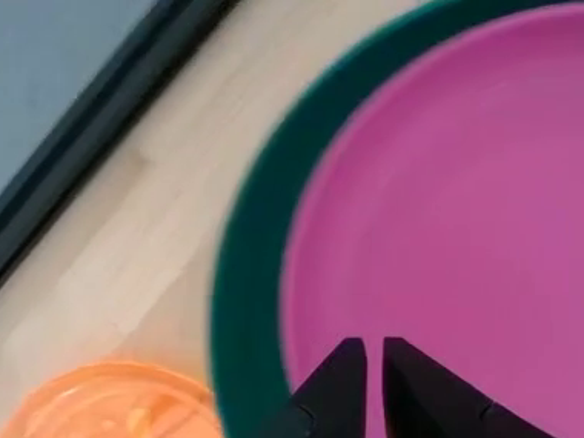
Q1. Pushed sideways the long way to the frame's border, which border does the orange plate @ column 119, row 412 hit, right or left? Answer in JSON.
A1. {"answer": "right"}

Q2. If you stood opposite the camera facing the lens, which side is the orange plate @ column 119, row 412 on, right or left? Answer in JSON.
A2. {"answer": "right"}

